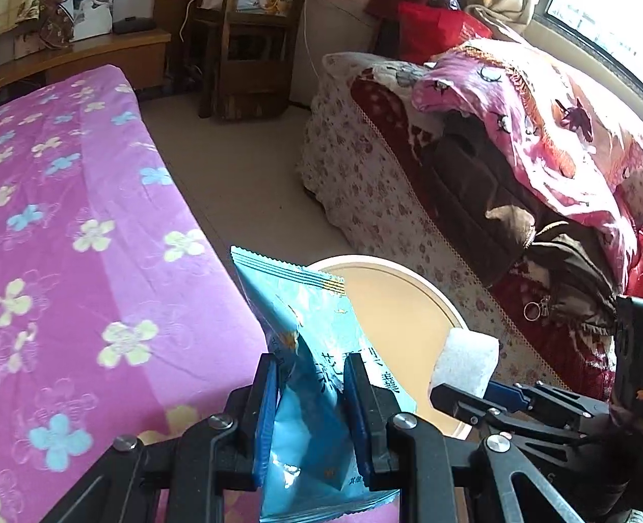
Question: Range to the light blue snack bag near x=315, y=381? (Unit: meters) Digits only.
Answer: 0.106

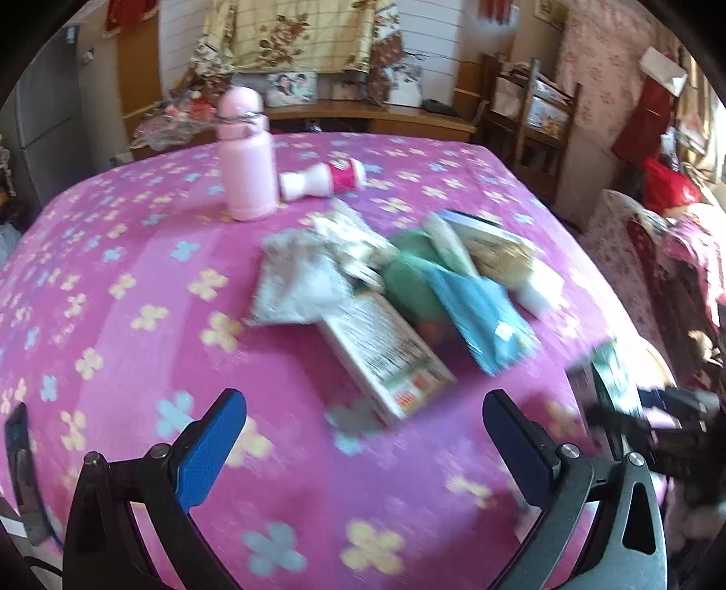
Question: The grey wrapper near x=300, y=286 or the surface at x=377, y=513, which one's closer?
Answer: surface at x=377, y=513

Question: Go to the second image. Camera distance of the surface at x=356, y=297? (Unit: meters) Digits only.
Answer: 0.212

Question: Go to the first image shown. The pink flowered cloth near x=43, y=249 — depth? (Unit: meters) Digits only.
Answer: 0.183

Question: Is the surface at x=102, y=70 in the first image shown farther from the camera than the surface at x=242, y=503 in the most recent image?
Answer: Yes.

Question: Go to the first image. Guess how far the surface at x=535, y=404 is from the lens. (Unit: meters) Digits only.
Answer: 0.169

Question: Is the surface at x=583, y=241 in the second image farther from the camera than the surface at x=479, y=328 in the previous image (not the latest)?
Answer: Yes.

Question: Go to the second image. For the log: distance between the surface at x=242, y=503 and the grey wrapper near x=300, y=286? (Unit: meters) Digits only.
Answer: 0.158

